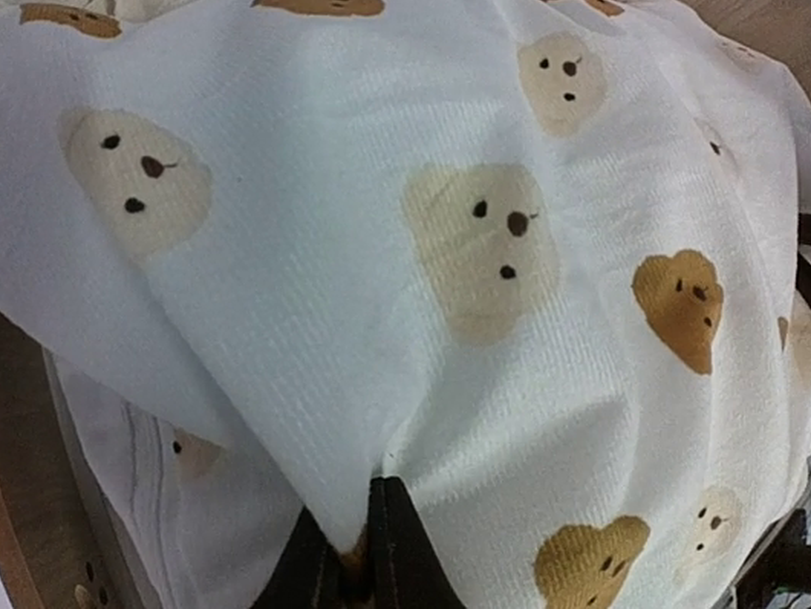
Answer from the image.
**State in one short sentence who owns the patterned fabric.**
The photo can't tell me who owns the fabric.

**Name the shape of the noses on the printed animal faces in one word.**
Oval

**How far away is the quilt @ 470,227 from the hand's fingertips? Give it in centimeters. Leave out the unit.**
6.7

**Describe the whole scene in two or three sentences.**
A white fabric printed with cream and brown cartoon animal faces fills most of the view, lying in loose folds. Dark gripper fingers at the bottom edge appear to be pinching part of it. Brown surfaces show at the left edge and the upper right corner.

